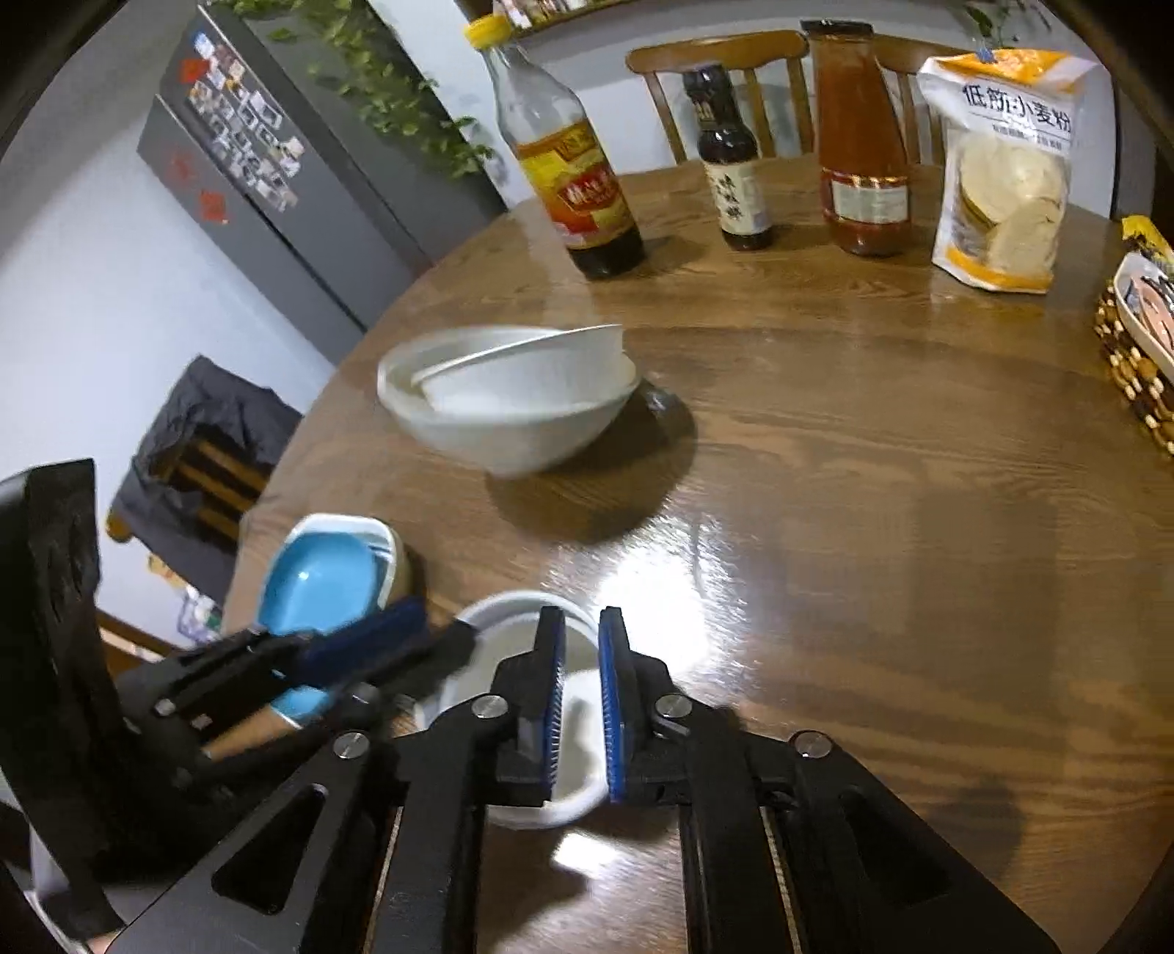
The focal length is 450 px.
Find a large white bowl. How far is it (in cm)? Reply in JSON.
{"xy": [507, 445], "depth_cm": 19.9}
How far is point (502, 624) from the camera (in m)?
0.167
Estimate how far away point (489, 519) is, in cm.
26.9
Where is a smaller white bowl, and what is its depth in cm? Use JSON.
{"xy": [577, 369], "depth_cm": 18.6}
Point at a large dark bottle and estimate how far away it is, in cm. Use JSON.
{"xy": [727, 147], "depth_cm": 23.2}
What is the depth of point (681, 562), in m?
0.209
